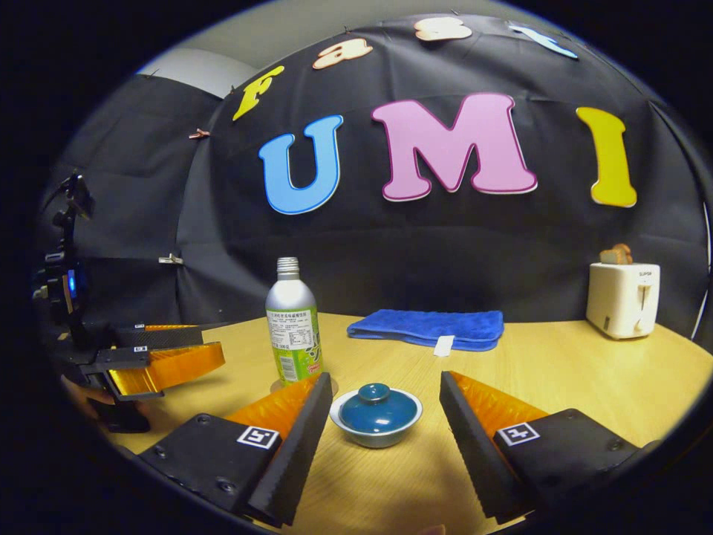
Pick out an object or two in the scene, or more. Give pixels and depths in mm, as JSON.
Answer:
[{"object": "lidded teacup", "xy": [376, 415], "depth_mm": 160}]

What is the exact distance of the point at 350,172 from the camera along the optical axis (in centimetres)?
65.8

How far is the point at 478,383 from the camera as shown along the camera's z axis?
10.9 cm

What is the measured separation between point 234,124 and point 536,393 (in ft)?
5.285

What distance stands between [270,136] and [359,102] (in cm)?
42.9

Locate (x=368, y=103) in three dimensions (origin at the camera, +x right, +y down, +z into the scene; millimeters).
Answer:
(16, -585, 584)

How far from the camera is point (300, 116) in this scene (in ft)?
2.381

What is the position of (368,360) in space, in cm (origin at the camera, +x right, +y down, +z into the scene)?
(1.9, 19.1, 40.6)

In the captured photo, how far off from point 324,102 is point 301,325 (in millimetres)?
855

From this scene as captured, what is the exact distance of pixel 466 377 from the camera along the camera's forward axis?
0.387ft

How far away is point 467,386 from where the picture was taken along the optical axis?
0.354 feet

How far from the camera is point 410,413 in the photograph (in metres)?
0.159

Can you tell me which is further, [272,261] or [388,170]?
[272,261]

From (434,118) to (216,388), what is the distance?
801 millimetres

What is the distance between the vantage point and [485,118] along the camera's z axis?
1.328 feet

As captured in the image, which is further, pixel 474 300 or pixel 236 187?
pixel 236 187

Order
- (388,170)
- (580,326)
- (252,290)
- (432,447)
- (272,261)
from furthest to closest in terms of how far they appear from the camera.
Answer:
(252,290) → (272,261) → (388,170) → (580,326) → (432,447)

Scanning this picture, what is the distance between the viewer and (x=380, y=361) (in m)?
0.394
